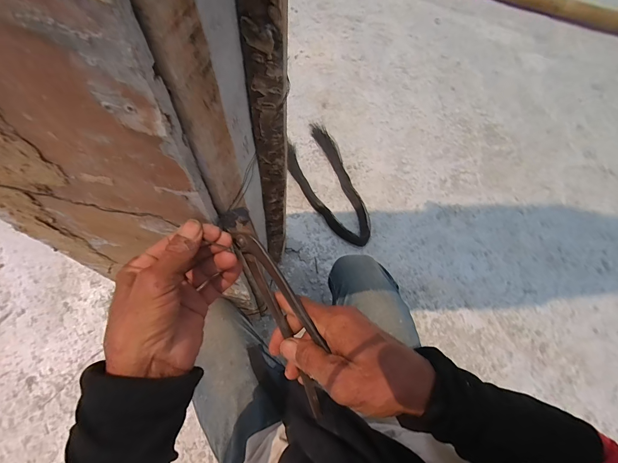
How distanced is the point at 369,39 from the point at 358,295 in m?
1.307

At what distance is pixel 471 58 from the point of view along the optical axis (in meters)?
1.430

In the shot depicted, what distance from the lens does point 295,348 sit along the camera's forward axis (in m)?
0.266

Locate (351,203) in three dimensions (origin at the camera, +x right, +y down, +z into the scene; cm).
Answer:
(13.7, -9.2, 100.1)

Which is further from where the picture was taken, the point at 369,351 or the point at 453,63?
the point at 453,63

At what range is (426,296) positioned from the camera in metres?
0.891

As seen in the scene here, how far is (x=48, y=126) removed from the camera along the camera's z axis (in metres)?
0.201

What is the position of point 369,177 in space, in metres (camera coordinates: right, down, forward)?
(0.210, -0.188, 1.063)

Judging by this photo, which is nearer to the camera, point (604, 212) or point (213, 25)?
point (213, 25)

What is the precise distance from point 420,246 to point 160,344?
86.9cm

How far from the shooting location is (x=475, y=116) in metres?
1.264

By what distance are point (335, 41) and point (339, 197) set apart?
2.877 ft

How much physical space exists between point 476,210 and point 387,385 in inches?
37.93

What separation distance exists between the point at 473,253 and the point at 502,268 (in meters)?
0.090

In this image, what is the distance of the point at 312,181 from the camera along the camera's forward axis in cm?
104.9

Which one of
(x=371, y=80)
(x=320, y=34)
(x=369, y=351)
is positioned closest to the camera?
(x=369, y=351)

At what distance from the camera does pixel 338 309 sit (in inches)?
10.18

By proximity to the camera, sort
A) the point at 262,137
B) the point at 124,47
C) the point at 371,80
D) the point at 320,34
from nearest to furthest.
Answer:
1. the point at 124,47
2. the point at 262,137
3. the point at 371,80
4. the point at 320,34

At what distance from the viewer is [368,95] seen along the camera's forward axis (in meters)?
1.242

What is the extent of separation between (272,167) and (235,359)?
333 millimetres

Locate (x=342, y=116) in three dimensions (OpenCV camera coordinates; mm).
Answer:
(128, -445, 1184)

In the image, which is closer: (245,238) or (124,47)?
(124,47)

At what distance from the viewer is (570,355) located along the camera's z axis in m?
0.846
